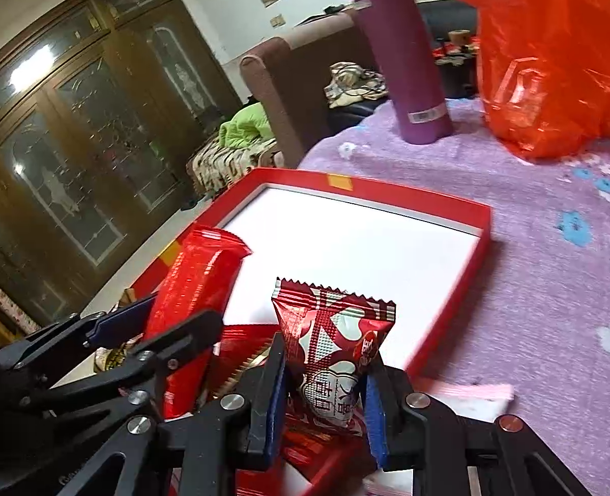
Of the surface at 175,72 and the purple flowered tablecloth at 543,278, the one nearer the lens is the purple flowered tablecloth at 543,278.
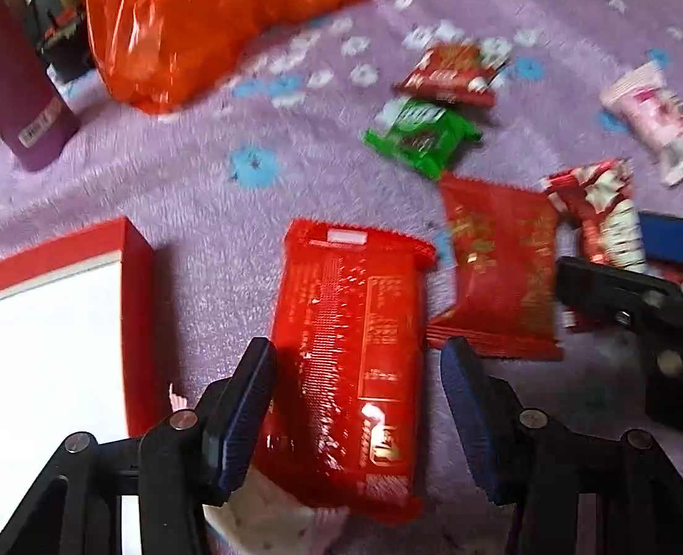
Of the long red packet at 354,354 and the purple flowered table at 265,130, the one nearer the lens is the long red packet.
